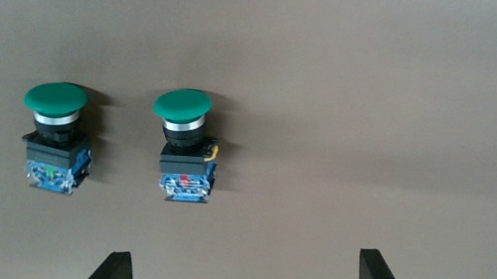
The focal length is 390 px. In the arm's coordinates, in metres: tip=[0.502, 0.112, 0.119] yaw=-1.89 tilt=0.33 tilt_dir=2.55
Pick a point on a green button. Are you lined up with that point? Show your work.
Green button: at (54, 99)
Going straight down, the gripper lands at: (273, 127)
Error right in the image ~ -0.150 m
Error up in the image ~ 0.030 m
Image right, in the arm's axes = (cos(yaw), sin(yaw)) = (cos(-1.89), sin(-1.89)) = (-0.314, -0.949)
Image up, in the arm's axes = (-sin(yaw), cos(yaw)) = (0.949, -0.314)
Move = error right * image right + error up * image up = -0.150 * (-0.314, -0.949) + 0.030 * (0.949, -0.314) = (0.076, 0.133) m
New position = tip + move = (0.502, 0.112) + (0.076, 0.133) = (0.578, 0.245) m
Distance to move = sqrt(0.076**2 + 0.133**2) = 0.153 m
Lined up (within 0.02 m)? 0.153 >= 0.02, so no
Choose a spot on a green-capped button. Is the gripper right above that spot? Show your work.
Green-capped button: at (180, 106)
Going straight down, the gripper lands at: (273, 127)
Error right in the image ~ -0.060 m
Error up in the image ~ 0.026 m
Image right, in the arm's axes = (cos(yaw), sin(yaw)) = (cos(-1.89), sin(-1.89)) = (-0.314, -0.949)
Image up, in the arm's axes = (-sin(yaw), cos(yaw)) = (0.949, -0.314)
Move = error right * image right + error up * image up = -0.060 * (-0.314, -0.949) + 0.026 * (0.949, -0.314) = (0.044, 0.049) m
New position = tip + move = (0.502, 0.112) + (0.044, 0.049) = (0.546, 0.161) m
Distance to move = sqrt(0.044**2 + 0.049**2) = 0.066 m
Lined up (within 0.02 m)? 0.066 >= 0.02, so no
